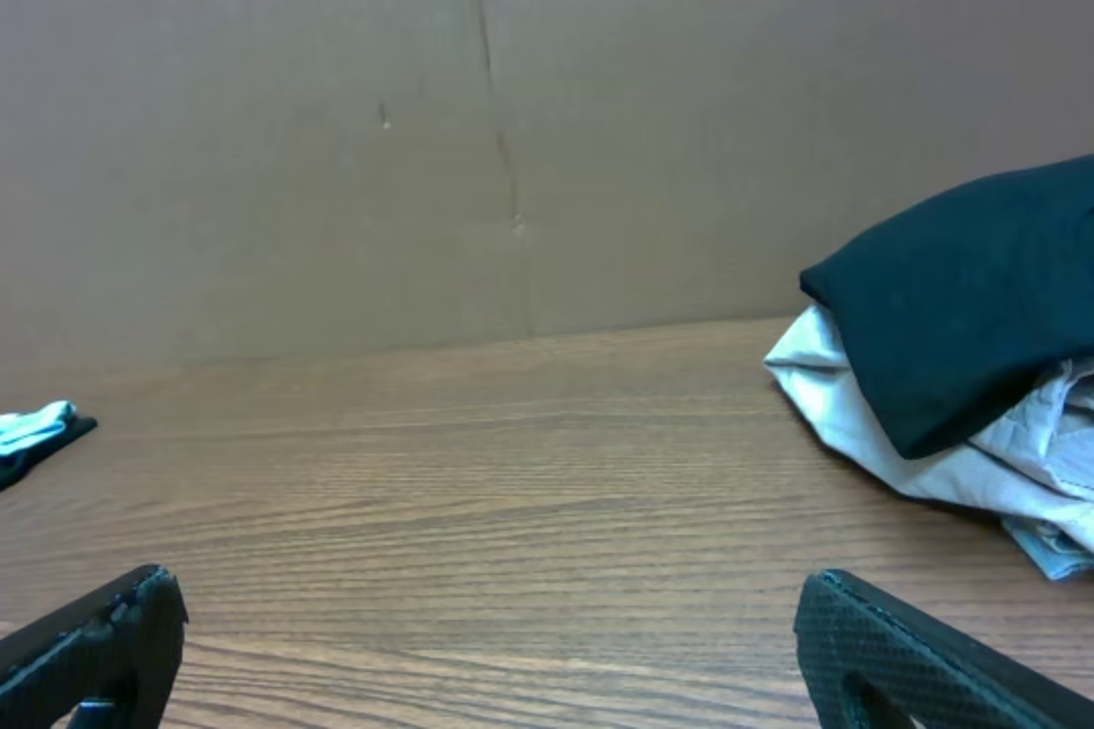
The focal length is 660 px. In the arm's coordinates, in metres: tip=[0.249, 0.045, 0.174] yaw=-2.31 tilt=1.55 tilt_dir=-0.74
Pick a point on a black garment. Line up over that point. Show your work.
Black garment: pixel (991, 284)
Going straight down, the gripper lands: below the picture
Offset right in the picture: about 0.218 m
Offset up in the picture: about 0.209 m
Picture right, in the arm's axes = (cos(yaw), sin(yaw)) = (cos(-2.31), sin(-2.31)) = (-0.674, -0.739)
Picture up, in the arm's axes = (-sin(yaw), cos(yaw)) = (0.739, -0.674)
Move = offset right * picture right + offset up * picture up = 0.218 * (-0.674, -0.739) + 0.209 * (0.739, -0.674) = (0.008, -0.302) m
New position = tip + move = (0.249, 0.045) + (0.008, -0.302) = (0.257, -0.257) m
Length of the move = sqrt(0.008^2 + (-0.302)^2) = 0.302 m
Already lined up (within 0.02 m)? 0.302 >= 0.02, so no
